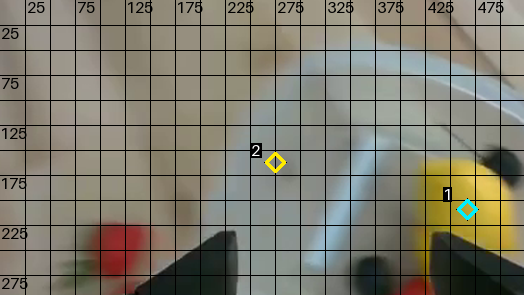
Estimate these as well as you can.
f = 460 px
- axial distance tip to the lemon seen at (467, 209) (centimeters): 10.1
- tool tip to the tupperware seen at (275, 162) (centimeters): 17.2
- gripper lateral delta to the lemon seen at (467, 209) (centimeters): right by 6.6
